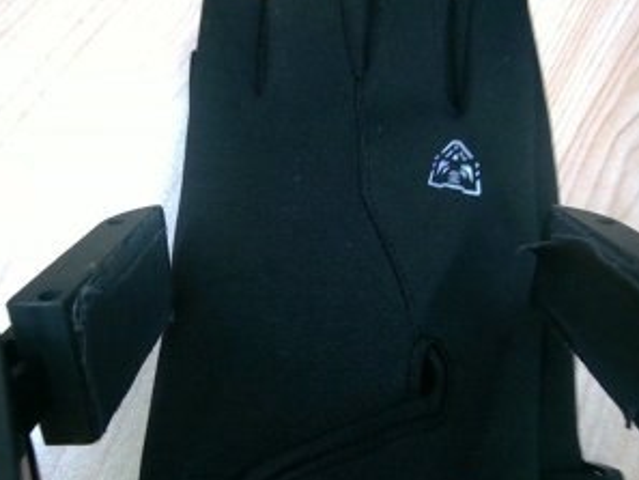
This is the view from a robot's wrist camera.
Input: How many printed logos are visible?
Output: There is one printed logo.
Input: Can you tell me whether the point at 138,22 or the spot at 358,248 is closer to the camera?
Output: The spot at 358,248
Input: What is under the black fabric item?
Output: A light wood-grain surface.
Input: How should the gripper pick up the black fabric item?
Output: Pinch a fold of the soft fabric gently and lift it slowly so it doesn't slip or snag.
